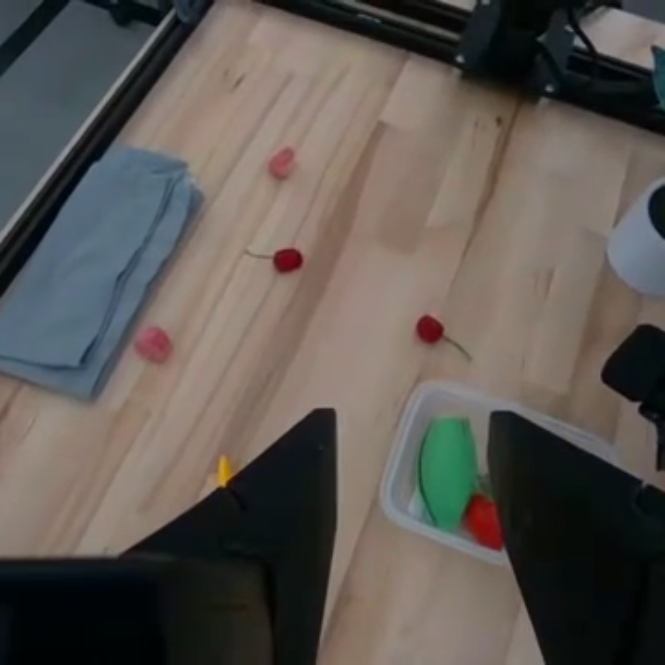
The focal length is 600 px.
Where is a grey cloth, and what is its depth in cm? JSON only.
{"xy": [93, 266], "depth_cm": 55.6}
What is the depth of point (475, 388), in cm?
55.1
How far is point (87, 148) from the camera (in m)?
0.613
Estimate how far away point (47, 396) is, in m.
0.518
